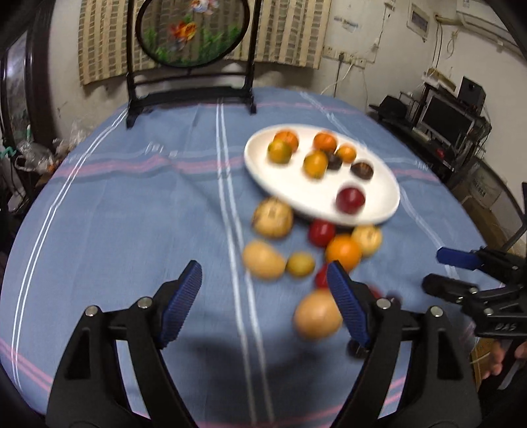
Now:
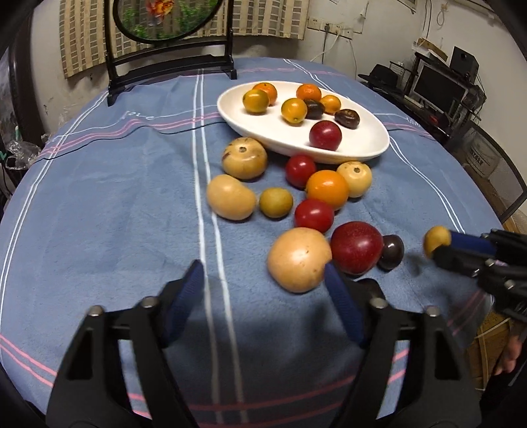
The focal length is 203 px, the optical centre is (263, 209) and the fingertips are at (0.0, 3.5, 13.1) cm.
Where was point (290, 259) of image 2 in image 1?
[314, 319]
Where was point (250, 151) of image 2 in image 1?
[279, 217]
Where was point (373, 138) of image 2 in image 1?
[385, 196]
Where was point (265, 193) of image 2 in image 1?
[292, 258]
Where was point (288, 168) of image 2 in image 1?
[310, 230]
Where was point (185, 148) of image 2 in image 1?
[213, 199]
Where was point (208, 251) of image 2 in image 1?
[243, 305]
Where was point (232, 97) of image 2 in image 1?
[257, 145]
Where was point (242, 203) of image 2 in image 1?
[273, 269]
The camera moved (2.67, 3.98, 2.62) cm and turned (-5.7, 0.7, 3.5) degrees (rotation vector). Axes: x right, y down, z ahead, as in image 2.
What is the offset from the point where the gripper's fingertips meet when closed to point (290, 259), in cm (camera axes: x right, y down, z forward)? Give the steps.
Same point in image 1: (314, 319)
Lens distortion: too large to triangulate
Depth by eye ≈ 12.1 cm
Right of the camera ≈ 1.7 cm
Down from the camera ≈ 3.1 cm
Offset = (right, down, depth) − fingertips = (1.7, 3.1, 12.1) − (0.0, 3.5, 13.1) = (1.7, -0.4, -1.0) cm
Is that point where the fingertips would close? yes
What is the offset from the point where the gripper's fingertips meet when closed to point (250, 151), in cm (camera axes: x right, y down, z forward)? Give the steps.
Same point in image 1: (279, 217)
Lens distortion: small
Without the rotation = (279, 217) rotated by (5.7, -0.7, -3.5) degrees = (276, 196)
Disparity in y = 196 − 151 = 45 px
Pixels from centre = 196 − 209 = -13 px
Depth = (focal length × move down − pixels from centre × move ahead) ÷ disparity = (203 × 3.98 − (-13) × 2.62) ÷ 45 = (807.94 − (-34.06)) ÷ 45 = 842 ÷ 45 = 18.7 cm
Right of the camera ≈ -1.2 cm
Down from the camera ≈ -5.5 cm
Offset = (right, down, depth) − fingertips = (-1.2, -5.5, 18.7) − (0.0, 3.5, 13.1) = (-1.2, -9.0, 5.6) cm
Is that point where the fingertips would close? no
